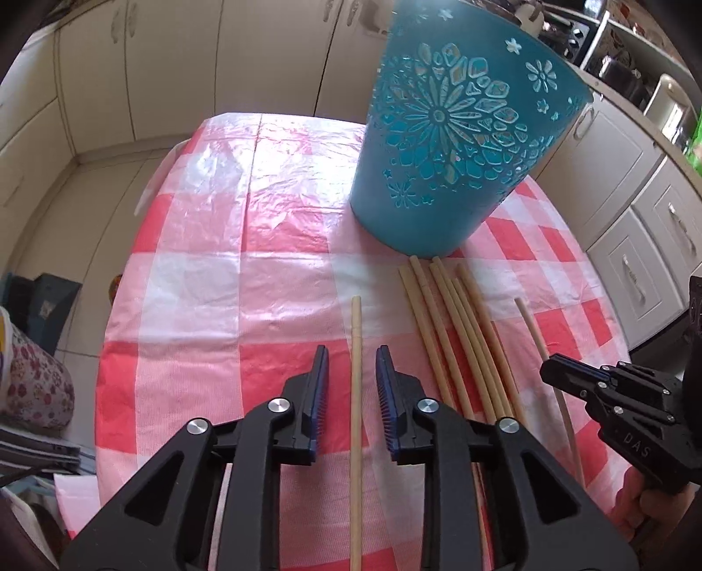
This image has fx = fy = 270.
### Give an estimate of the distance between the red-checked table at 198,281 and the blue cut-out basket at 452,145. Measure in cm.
14.9 cm

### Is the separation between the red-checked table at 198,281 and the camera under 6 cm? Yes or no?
no

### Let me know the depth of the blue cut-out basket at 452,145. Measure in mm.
110 mm

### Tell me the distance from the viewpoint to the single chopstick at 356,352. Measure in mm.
137 mm

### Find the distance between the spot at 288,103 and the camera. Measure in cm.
78.1 cm

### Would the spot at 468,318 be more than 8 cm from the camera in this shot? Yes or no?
yes

